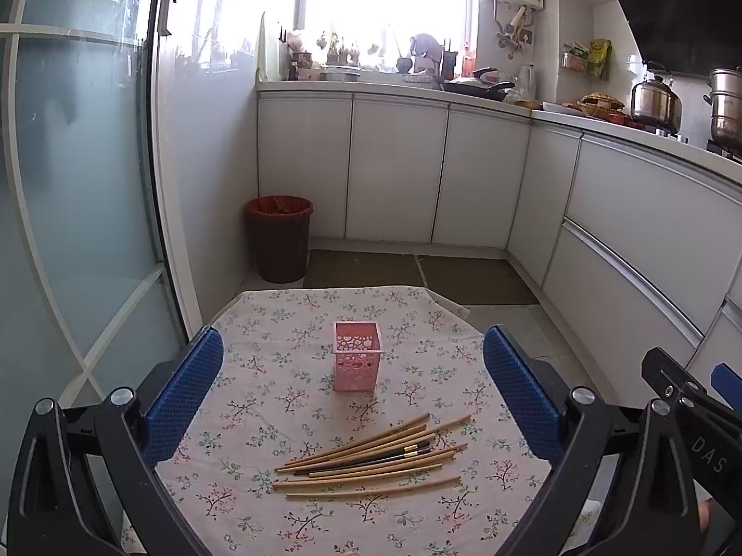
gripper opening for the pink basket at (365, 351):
7.2 cm.
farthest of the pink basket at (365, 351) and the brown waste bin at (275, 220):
The brown waste bin.
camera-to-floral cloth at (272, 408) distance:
45.8 cm.
